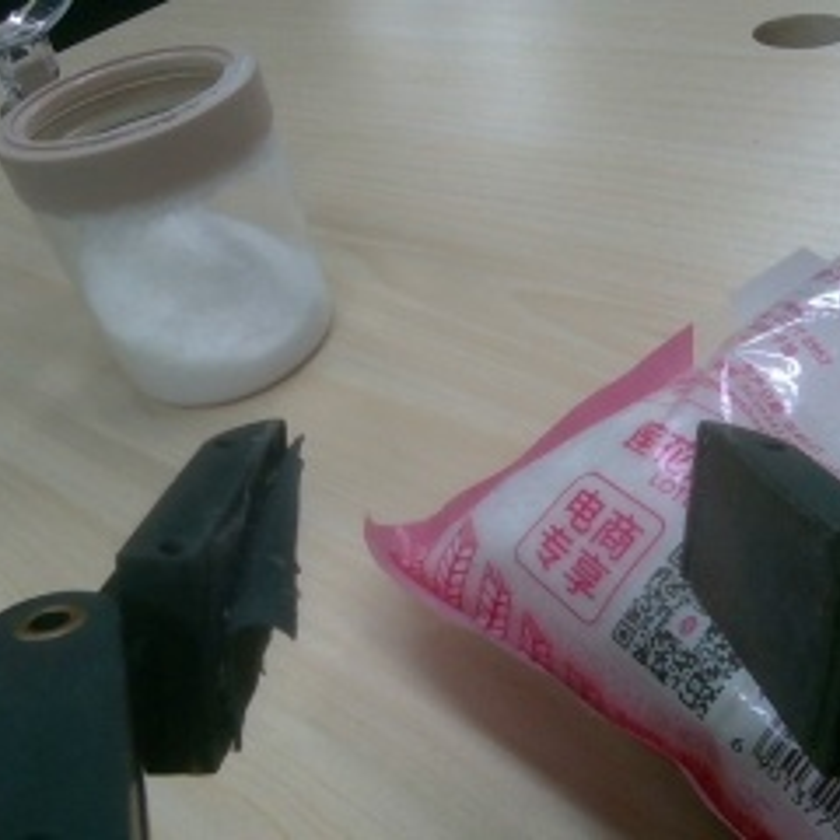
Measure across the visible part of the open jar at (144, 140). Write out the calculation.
Real size ≈ 7.5 cm
Opposite edges: (37, 216), (257, 61)
Apparent size = √((257 - 37)² + (216 - 61)²) = 269 px
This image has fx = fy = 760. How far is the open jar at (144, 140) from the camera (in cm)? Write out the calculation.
Depth = focal length · real size / apparent size = 760 · 7.5 / 269 = 21.2 cm
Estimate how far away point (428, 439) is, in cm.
22.6
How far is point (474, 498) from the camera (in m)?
0.168
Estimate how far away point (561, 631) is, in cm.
14.1
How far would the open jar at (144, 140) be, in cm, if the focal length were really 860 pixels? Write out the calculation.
Depth = focal length · real size / apparent size = 860 · 7.5 / 269 = 24.0 cm
